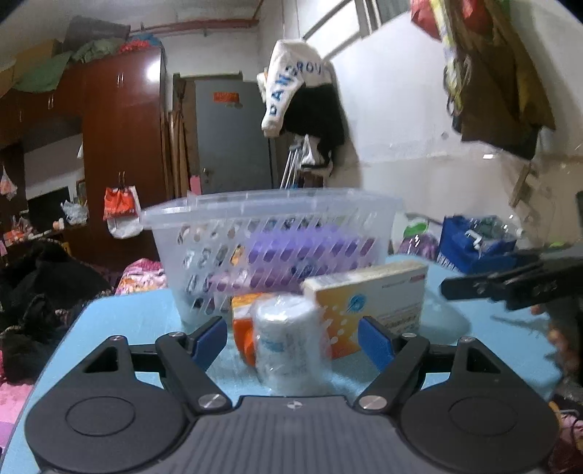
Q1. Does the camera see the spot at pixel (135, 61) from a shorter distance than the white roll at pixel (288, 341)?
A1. no

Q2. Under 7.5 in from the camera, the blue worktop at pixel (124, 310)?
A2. no

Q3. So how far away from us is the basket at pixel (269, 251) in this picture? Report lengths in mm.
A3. ~264 mm

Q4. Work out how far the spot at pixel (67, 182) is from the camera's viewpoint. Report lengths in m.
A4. ~2.103 m

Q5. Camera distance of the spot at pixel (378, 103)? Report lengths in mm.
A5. ~1090 mm

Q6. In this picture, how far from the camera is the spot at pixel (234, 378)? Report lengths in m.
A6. ~0.206 m

